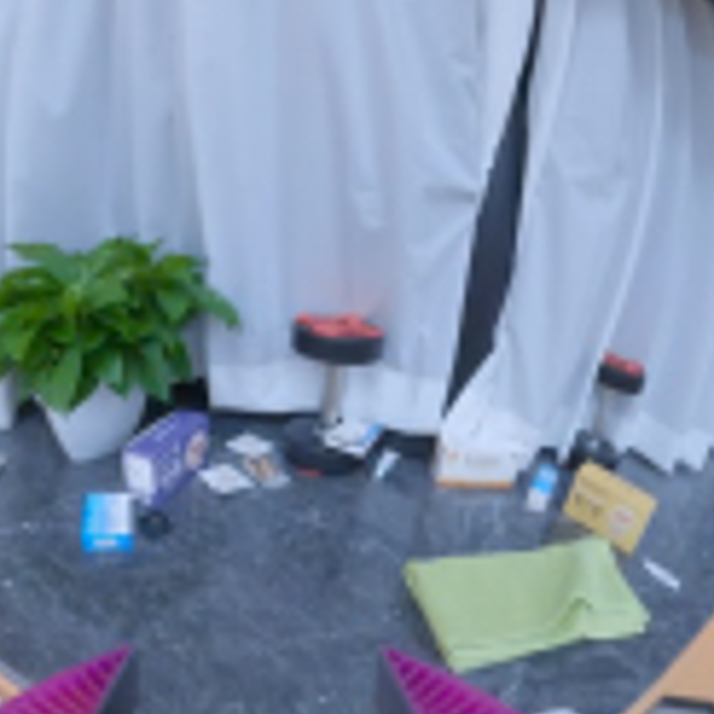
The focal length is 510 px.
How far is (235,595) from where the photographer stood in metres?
0.587

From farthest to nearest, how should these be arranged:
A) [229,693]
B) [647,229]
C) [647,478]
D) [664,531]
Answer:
[647,478] > [647,229] > [664,531] > [229,693]

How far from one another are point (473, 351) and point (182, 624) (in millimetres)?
690

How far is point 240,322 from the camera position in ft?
3.026

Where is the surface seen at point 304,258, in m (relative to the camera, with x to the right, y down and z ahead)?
(-0.087, -0.178, 0.893)

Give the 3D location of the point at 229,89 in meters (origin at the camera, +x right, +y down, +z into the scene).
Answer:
(-0.175, -0.434, 0.708)

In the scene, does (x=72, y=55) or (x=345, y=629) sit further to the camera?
(x=72, y=55)

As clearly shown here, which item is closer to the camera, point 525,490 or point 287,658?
point 287,658

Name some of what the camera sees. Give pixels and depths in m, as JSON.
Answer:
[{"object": "yellow box", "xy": [612, 507], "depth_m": 0.827}, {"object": "light green towel", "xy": [525, 595], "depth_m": 0.639}, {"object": "potted green plant", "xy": [89, 333], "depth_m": 0.673}, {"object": "red seat", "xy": [339, 351], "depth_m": 0.844}]

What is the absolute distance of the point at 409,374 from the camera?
0.959 meters

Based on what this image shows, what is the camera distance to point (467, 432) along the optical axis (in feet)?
3.203

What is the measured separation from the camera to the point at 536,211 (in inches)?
33.80

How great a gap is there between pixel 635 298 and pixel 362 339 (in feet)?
2.269

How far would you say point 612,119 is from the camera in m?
0.772

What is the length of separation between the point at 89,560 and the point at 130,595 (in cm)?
9.6

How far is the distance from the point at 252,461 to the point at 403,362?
1.105ft

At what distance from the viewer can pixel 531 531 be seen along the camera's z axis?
829 millimetres

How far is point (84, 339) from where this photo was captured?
0.666 meters
